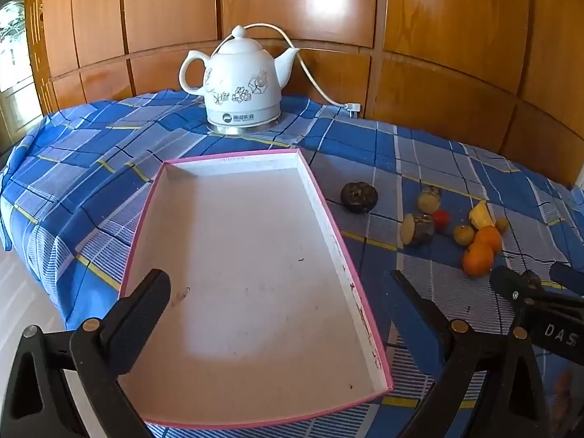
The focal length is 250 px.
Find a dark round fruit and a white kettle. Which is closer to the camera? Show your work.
Dark round fruit: pixel (359, 197), depth ≈ 27.6 cm
White kettle: pixel (236, 83), depth ≈ 39.0 cm
Comparison: 27.6 < 39.0
Closer: dark round fruit
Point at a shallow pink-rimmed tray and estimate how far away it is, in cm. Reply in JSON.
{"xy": [307, 175], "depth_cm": 29.3}
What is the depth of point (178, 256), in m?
0.23
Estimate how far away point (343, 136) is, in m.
0.43
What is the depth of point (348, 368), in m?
0.15
